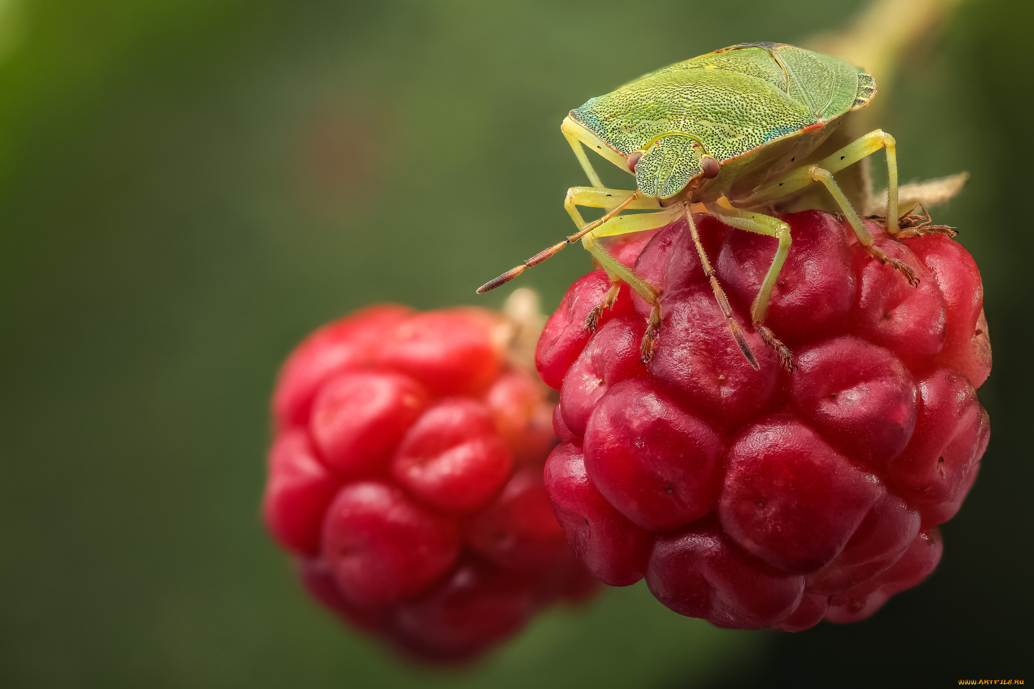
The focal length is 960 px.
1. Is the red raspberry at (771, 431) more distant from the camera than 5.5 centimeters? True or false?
False.
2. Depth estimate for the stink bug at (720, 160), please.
3.3 centimeters.
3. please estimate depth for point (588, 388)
3.2 centimeters.
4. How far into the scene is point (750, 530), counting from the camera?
3.0 centimeters.
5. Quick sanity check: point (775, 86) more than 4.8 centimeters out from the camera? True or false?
False.
